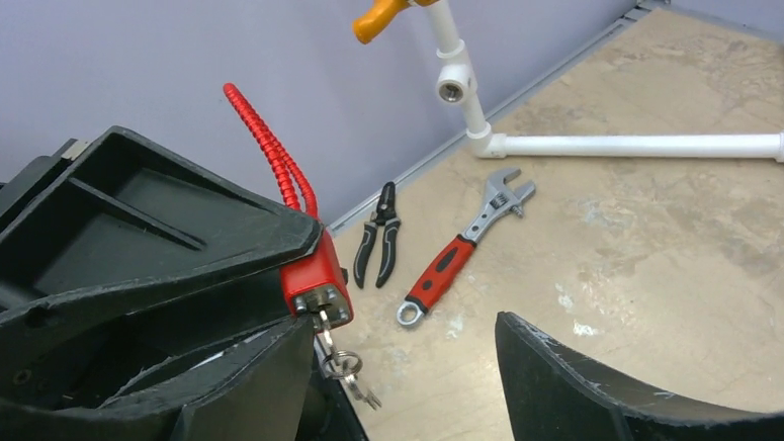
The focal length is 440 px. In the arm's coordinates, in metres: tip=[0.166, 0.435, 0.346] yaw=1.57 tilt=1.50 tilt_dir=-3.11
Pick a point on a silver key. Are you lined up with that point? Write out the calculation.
Silver key: pixel (326, 325)
Where the gripper would land, going straight down: below the image
Offset right in the image ≈ -0.023 m
Offset up in the image ≈ 0.000 m
Image right, in the arm's axes = (cos(yaw), sin(yaw)) = (cos(1.57), sin(1.57)) = (0.001, 1.000)
Image up, in the arm's axes = (-sin(yaw), cos(yaw)) = (-1.000, 0.001)
Move = offset right · image right + offset up · image up = -0.023 · (0.001, 1.000) + 0.000 · (-1.000, 0.001) = (0.000, -0.023) m
New position = tip + move = (0.166, 0.435) + (0.000, -0.023) = (0.166, 0.412) m
Distance to move = √(0.000² + (-0.023)²) = 0.023 m
Lined up (within 0.02 m)? 0.023 ≥ 0.02, so no
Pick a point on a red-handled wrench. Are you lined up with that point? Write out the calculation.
Red-handled wrench: pixel (463, 248)
Where the gripper would land, going straight down: below the image
Offset right in the image ≈ -0.034 m
Offset up in the image ≈ 0.266 m
Image right, in the arm's axes = (cos(yaw), sin(yaw)) = (cos(1.57), sin(1.57)) = (0.001, 1.000)
Image up, in the arm's axes = (-sin(yaw), cos(yaw)) = (-1.000, 0.001)
Move = offset right · image right + offset up · image up = -0.034 · (0.001, 1.000) + 0.266 · (-1.000, 0.001) = (-0.266, -0.034) m
New position = tip + move = (0.166, 0.435) + (-0.266, -0.034) = (-0.100, 0.401) m
Distance to move = √((-0.266)² + (-0.034)²) = 0.268 m
Lined up (within 0.02 m)? 0.268 ≥ 0.02, so no
